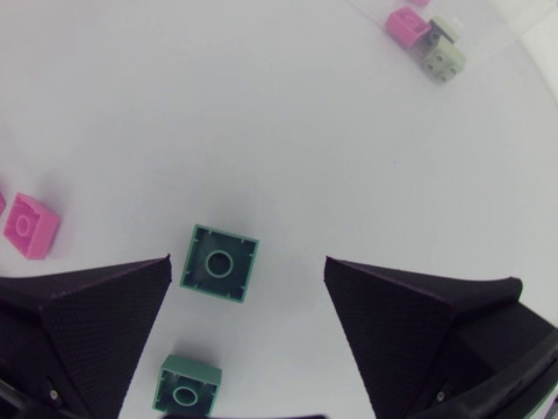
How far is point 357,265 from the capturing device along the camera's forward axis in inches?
3.45

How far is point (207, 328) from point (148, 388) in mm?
61

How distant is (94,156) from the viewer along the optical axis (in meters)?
0.137

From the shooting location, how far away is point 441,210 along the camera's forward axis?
171 mm

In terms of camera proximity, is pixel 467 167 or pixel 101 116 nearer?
pixel 101 116

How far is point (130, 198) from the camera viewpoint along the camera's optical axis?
0.138 metres

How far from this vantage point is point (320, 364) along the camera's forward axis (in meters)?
0.142

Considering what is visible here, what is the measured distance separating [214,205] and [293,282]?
6.2cm

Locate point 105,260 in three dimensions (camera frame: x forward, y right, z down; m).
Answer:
(0.130, -0.101, 0.032)

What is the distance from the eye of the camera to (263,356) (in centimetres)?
13.8

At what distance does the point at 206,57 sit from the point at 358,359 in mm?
194

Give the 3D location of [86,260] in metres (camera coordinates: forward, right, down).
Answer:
(0.128, -0.115, 0.033)

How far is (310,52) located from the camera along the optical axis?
0.172m

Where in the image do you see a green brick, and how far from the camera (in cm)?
[221, 262], 12.4 cm

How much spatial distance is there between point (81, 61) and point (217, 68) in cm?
11.9

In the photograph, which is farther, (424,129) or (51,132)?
(424,129)

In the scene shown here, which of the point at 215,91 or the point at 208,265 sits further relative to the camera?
the point at 215,91

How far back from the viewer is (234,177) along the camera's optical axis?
5.90 inches
